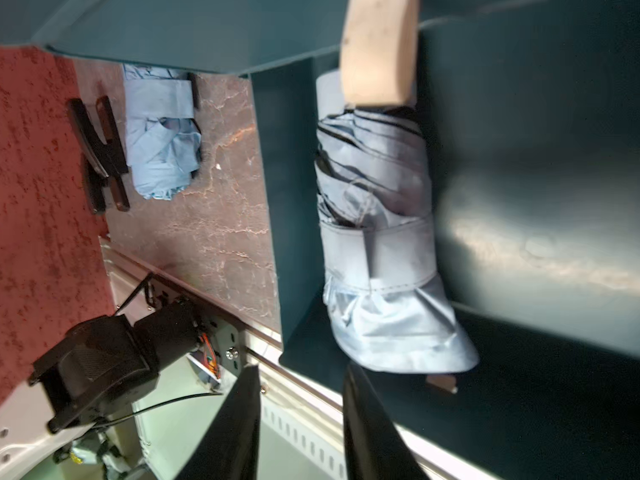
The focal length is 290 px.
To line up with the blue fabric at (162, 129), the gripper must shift left.
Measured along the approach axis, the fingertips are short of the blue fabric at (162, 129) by two hundred five millimetres.
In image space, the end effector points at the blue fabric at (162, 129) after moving up.
